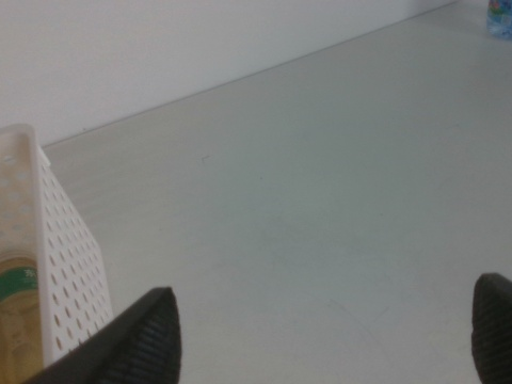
(1) Without moving the gripper, would the dustbin at x=64, y=278 need to be moved left to get in line with it? Format: JSON
Solution: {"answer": false}
(2) Will moving the gripper forward by 18 in overshoot the dustbin at x=64, y=278 at the fingertips? Format: JSON
Solution: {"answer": true}
(3) What lateral direction should the gripper take to retreat from the yellowish bottle at x=11, y=309? Format: JSON
Solution: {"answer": "right"}
